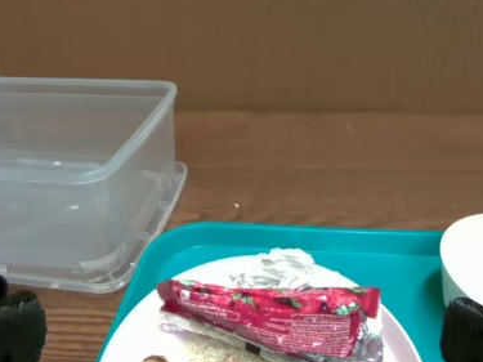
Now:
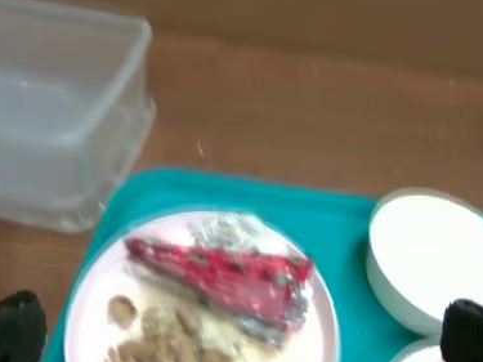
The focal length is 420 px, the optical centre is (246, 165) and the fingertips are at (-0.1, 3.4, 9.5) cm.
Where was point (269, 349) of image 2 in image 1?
out of view
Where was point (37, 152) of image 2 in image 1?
[64, 197]
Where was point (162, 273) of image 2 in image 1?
[202, 320]
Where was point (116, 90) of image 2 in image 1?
[144, 135]
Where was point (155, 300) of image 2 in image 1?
[196, 357]
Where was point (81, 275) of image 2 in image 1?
[110, 333]
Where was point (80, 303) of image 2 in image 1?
out of view
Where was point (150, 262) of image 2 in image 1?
[186, 308]
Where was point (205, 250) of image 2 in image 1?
[249, 288]
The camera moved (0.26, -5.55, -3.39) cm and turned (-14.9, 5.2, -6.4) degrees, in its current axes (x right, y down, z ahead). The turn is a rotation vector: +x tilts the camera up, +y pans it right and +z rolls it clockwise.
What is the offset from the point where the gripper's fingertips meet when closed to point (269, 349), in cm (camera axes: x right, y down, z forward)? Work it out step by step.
Same point in image 1: out of view, so can't triangulate
Depth: about 28.8 cm
Right of the camera = (x - centre x) * depth / focal length = (269 - 246) * 28.8 / 420 = 1.6 cm
Down from the camera = (y - centre y) * depth / focal length = (349 - 165) * 28.8 / 420 = 12.6 cm
Offset = (right, down, depth) - fingertips = (1.6, 12.6, 28.8) - (-0.1, 3.4, 9.5) = (1.7, 9.2, 19.3) cm
Would the fingertips close on that exact spot? no
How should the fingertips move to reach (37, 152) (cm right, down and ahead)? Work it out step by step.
Same point in image 1: (64, 197)
Lens distortion: small
Corrected for the turn = (64, 197) rotated by (14.9, -5.2, 6.4) degrees = (16, 62)
Shift in y = 62 - 152 = -90 px
Pixels from centre = 62 - 165 = -103 px
Depth = (focal length * move down - pixels from centre * move ahead) / shift = (420 * (-5.55) - (-103) * (-3.39)) / (-90) = (-2331 - 349.17) / (-90) = -2680.17 / (-90) = 29.8 cm
Right of the camera = (x - centre x) * depth / focal length = (37 - 246) * 29.8 / 420 = -14.8 cm
Down from the camera = (y - centre y) * depth / focal length = (152 - 165) * 29.8 / 420 = -0.9 cm
Offset = (right, down, depth) - fingertips = (-14.8, -0.9, 29.8) - (-0.1, 3.4, 9.5) = (-14.7, -4.3, 20.3) cm
Would the fingertips close on that exact spot? no
